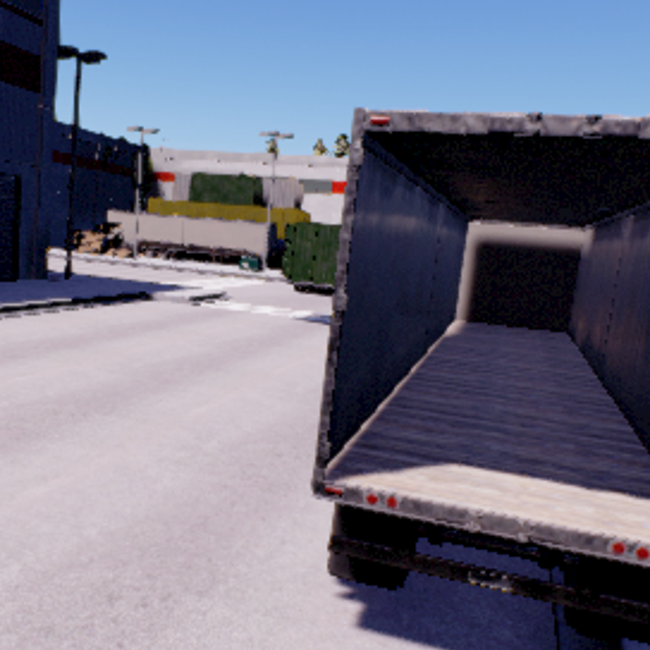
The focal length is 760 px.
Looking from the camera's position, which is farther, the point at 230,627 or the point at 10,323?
the point at 10,323

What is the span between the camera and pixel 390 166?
23.6ft

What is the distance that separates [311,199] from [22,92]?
50.4 m

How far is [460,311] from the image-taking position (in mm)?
20569

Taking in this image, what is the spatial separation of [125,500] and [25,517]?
1218mm

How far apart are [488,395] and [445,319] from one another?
7.00 metres

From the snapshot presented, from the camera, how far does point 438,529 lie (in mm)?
6514

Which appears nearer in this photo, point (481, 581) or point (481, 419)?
point (481, 581)

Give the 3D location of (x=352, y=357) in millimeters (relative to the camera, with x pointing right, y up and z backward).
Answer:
(189, -288, -6682)

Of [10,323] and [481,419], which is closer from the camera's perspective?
[481,419]

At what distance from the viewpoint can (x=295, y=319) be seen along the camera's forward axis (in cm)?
2954

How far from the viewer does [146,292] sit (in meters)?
31.5

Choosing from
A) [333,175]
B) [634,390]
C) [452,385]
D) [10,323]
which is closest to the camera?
[634,390]

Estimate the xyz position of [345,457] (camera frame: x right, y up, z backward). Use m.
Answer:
(0.13, -1.13, -6.53)

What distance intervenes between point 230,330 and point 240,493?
1518cm

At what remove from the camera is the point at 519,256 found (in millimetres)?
20154

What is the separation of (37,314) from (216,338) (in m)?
6.02

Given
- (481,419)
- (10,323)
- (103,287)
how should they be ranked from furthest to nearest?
(103,287)
(10,323)
(481,419)

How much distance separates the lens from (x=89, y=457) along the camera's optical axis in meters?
9.80

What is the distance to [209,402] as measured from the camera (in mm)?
13834

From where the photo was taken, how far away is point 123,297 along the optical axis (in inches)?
1166

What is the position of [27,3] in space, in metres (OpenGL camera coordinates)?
(-12.26, 13.09, -30.36)

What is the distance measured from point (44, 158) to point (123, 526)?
28015mm
